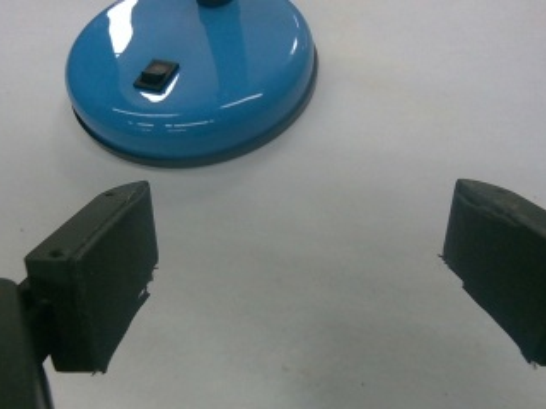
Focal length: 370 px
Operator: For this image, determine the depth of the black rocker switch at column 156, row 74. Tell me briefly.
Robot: 18.2 cm.
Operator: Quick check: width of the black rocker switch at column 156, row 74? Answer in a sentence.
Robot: That'd be about 1.4 cm.
